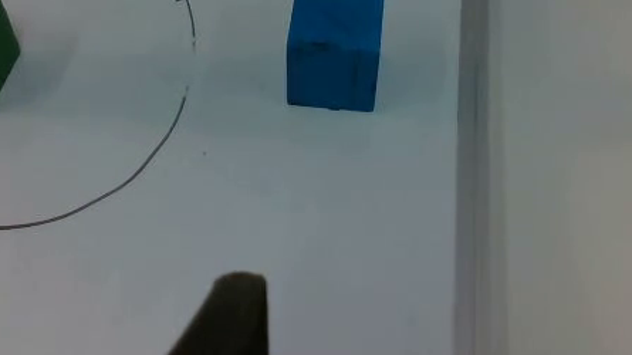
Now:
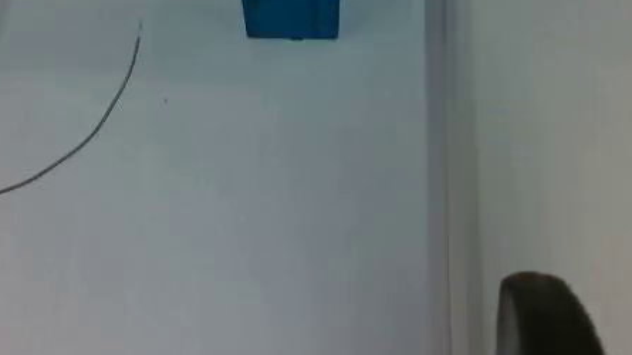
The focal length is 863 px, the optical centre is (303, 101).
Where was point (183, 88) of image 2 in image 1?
[223, 143]
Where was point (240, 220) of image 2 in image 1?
[268, 265]
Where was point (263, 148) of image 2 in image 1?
[295, 201]
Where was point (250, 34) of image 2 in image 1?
[291, 102]
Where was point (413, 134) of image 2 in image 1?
[444, 198]
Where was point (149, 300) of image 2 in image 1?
[171, 333]
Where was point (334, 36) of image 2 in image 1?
[370, 109]
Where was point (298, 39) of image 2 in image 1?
[336, 108]
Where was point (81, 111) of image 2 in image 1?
[123, 156]
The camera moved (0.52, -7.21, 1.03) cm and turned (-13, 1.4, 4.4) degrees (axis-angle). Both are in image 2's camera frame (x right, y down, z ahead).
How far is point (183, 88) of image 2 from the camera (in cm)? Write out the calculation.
Match in image 1: (223, 143)
Lens distortion: small
Without the rotation = (223, 143) rotated by (13, -1.4, -4.4) degrees = (196, -47)
Disparity in y = -47 - 88 = -135 px
Pixels from centre = -47 - 101 = -148 px
Depth = (focal length · move down - pixels from centre · move ahead) / disparity = (863 · (-7.21) - (-148) · 1.03) / (-135) = (-6222.23 - (-152.44)) / (-135) = -6069.79 / (-135) = 45.0 cm
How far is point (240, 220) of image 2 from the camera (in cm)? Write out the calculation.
Match in image 1: (268, 265)
Lens distortion: small
Without the rotation = (268, 265) rotated by (13, -1.4, -4.4) degrees = (253, 70)
Disparity in y = 70 - 220 = -150 px
Pixels from centre = 70 - 101 = -31 px
Depth = (focal length · move down - pixels from centre · move ahead) / disparity = (863 · (-7.21) - (-31) · 1.03) / (-150) = (-6222.23 - (-31.93)) / (-150) = -6190.3 / (-150) = 41.3 cm
